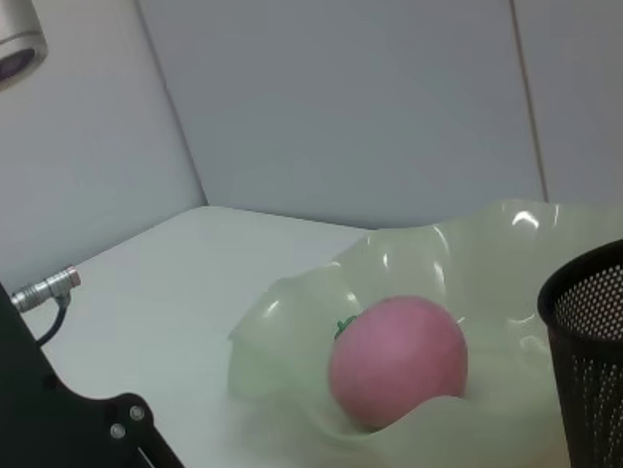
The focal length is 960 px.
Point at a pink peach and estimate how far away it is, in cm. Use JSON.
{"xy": [397, 360], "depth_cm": 43.8}
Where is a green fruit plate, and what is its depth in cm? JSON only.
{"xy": [294, 327], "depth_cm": 52.2}
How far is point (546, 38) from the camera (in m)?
0.524
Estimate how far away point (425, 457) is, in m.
0.409
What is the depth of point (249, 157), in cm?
82.7
